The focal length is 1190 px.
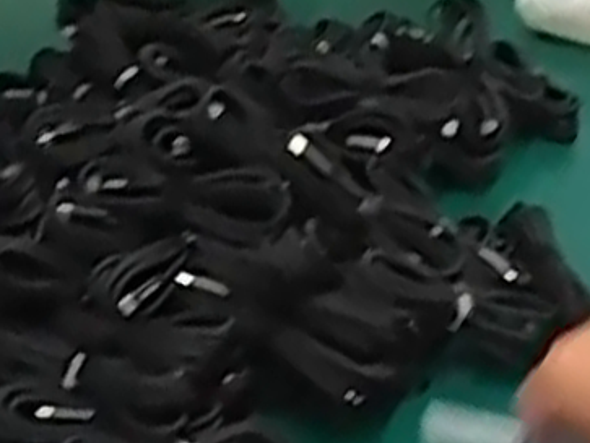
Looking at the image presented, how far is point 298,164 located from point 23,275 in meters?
0.149

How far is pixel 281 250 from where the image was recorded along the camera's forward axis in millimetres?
557

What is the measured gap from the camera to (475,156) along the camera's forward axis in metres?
0.745

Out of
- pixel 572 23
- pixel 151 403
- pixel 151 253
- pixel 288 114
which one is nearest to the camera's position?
pixel 151 403

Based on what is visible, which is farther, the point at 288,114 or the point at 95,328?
the point at 288,114

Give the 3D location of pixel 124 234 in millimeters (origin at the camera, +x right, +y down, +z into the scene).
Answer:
(-89, 7, 615)

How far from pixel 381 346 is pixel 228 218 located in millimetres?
102

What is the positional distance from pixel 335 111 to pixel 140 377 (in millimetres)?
224

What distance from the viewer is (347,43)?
34.76 inches

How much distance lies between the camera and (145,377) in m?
0.538

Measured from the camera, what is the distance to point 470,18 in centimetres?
77.2

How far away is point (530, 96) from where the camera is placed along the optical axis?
0.765 m

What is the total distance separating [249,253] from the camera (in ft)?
1.858

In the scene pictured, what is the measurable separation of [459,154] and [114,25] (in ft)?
0.742

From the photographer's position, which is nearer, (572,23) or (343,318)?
(343,318)

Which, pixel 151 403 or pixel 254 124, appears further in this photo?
pixel 254 124

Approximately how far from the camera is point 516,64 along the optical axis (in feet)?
2.724

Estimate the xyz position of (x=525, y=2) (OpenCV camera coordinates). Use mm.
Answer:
(168, -159, 884)

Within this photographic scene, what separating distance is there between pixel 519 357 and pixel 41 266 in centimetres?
24.4

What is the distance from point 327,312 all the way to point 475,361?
88 mm

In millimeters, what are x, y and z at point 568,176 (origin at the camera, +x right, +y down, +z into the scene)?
(197, -32, 871)

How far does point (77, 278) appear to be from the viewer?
597 mm

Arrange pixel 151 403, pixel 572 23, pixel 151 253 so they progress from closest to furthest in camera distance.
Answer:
pixel 151 403, pixel 151 253, pixel 572 23
